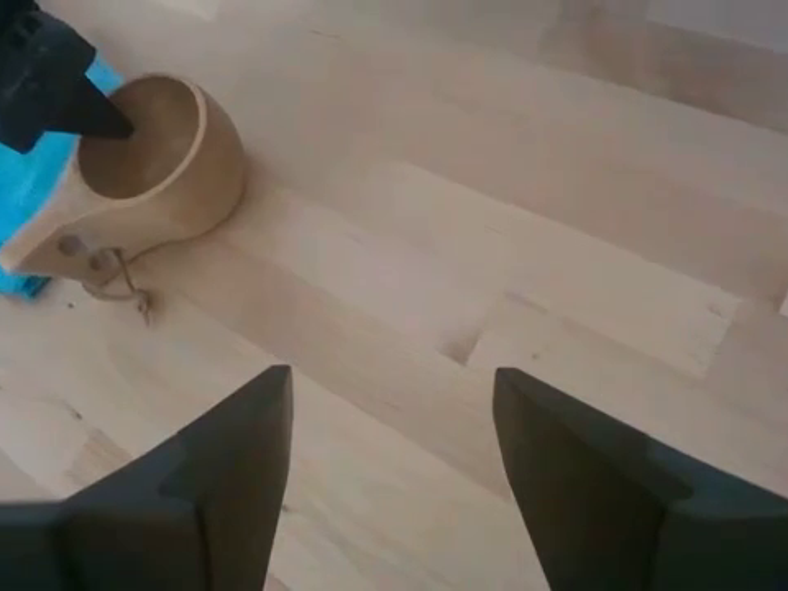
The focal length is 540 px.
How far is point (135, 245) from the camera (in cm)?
33.3
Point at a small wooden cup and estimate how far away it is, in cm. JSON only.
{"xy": [143, 199], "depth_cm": 29.2}
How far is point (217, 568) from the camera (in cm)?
6.1
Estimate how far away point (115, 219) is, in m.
0.303
